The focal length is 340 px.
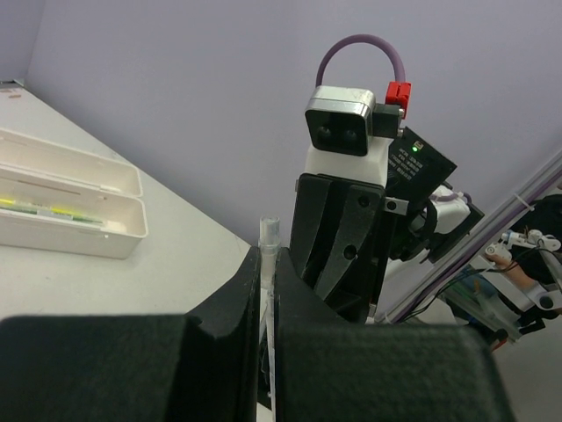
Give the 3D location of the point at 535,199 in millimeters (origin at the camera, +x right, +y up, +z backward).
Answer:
(485, 28, -660)

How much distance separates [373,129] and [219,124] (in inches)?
22.80

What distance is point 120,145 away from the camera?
2.667 feet

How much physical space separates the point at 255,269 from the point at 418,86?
25.52 inches

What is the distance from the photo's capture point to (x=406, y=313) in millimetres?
818

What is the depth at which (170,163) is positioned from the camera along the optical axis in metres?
0.806

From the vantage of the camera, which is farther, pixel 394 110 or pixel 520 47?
pixel 520 47

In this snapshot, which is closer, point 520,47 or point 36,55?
point 520,47

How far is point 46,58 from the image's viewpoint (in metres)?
0.770

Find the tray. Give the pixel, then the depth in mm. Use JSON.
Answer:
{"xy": [52, 158], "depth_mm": 583}

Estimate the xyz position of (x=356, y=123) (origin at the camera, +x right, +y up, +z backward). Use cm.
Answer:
(4.3, 5.6, -21.2)

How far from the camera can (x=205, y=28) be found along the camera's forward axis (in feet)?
2.243

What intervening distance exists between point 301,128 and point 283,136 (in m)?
0.043

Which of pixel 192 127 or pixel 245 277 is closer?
pixel 245 277

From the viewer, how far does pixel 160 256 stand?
1.983ft

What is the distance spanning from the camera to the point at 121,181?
0.661 meters

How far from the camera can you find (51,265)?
0.472 m

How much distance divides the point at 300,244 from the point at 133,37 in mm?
713
